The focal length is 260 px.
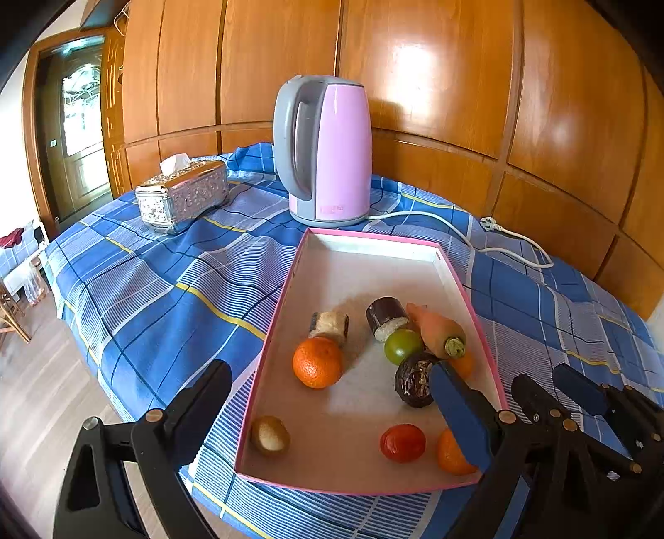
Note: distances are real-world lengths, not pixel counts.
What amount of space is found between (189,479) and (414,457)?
0.530ft

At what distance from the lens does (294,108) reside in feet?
0.844

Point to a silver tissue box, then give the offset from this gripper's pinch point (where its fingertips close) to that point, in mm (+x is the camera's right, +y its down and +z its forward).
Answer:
(182, 195), offset (-260, -201, 246)

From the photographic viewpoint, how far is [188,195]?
389 mm

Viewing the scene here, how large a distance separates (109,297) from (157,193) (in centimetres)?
20.1

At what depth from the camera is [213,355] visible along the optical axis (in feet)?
0.682

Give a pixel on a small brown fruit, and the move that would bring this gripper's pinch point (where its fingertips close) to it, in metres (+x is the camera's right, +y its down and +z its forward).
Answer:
(271, 435), offset (-0.035, 0.055, 0.006)

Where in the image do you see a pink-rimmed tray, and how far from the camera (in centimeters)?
(373,269), 32.2 centimeters

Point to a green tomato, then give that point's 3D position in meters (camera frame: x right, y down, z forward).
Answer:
(401, 346), at (0.058, 0.046, 0.195)

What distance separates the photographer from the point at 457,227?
469 mm

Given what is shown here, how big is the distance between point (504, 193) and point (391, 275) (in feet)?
1.257

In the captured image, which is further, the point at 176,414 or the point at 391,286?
the point at 391,286

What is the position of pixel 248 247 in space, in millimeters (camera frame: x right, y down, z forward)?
(-119, -61, 358)

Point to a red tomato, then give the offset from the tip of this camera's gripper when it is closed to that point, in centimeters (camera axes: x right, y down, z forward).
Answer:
(401, 443), offset (4.7, 6.5, 0.8)

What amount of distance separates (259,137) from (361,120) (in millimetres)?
412

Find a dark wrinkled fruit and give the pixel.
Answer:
(415,385)

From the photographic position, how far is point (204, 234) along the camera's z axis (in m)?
0.389

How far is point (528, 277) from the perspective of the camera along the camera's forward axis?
33.7 cm

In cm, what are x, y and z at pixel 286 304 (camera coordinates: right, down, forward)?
(-4.1, 1.5, 24.3)

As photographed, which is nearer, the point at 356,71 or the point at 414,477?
the point at 414,477

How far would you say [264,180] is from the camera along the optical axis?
1.940 ft

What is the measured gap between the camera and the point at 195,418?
72 mm

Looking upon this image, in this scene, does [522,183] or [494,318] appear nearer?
[494,318]
